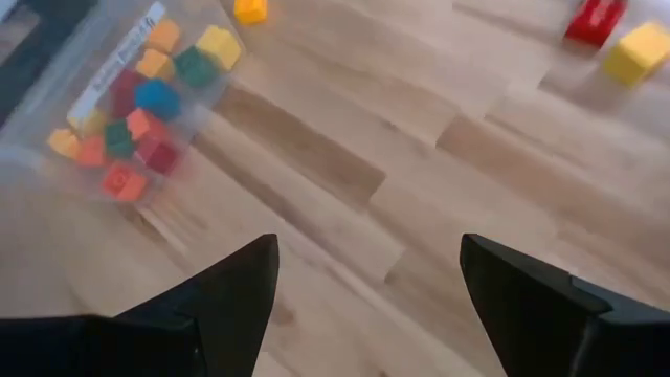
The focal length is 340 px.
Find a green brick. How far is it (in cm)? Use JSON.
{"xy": [196, 68], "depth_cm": 33.9}
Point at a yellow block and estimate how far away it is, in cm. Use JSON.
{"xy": [154, 66], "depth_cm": 30.5}
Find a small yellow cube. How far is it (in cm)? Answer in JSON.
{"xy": [217, 43], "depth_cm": 34.8}
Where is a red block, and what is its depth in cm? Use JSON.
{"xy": [599, 15], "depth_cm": 27.9}
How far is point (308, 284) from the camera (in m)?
0.293
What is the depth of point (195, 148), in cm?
36.6
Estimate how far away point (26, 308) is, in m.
0.358
